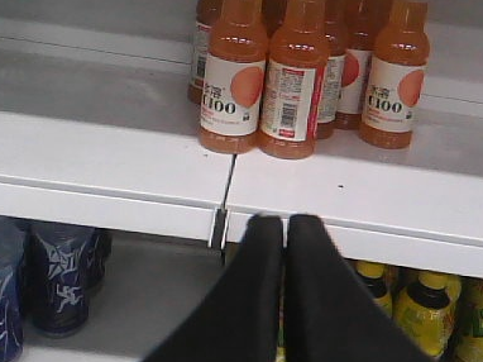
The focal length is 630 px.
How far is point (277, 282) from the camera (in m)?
0.091
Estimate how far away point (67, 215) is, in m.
0.565
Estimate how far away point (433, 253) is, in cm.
57.2
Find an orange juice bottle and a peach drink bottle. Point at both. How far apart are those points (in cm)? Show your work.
Orange juice bottle: pixel (300, 44), depth ≈ 63.8 cm
Peach drink bottle: pixel (238, 44), depth ≈ 63.0 cm
Gap in the image plane ≈ 6.3 cm
Depth gap = 63.8 − 63.0 = 0.8 cm
Distance = √(gap in the image plane² + depth gap²) = √(6.3² + 0.8²) = 6.4 cm
